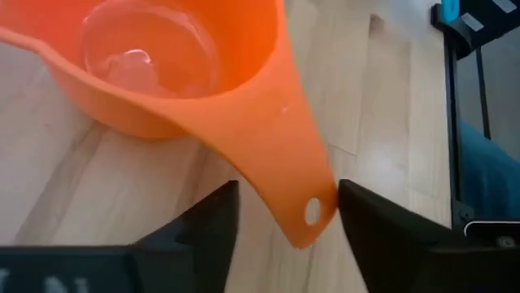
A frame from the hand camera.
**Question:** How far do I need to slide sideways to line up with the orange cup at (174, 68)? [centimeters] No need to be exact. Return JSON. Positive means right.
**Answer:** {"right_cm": -5}

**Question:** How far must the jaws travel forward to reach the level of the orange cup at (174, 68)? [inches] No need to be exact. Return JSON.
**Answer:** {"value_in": 1}

